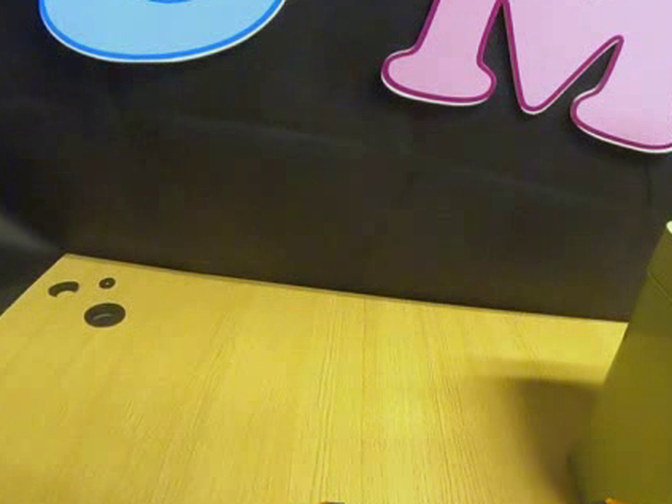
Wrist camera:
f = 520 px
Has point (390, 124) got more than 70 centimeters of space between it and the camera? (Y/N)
N
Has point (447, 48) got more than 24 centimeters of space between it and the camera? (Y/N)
Y
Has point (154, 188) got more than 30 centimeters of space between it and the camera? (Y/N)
Y
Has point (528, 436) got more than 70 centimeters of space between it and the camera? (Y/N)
N
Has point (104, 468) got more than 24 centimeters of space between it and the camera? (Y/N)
Y
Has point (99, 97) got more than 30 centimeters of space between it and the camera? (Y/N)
Y
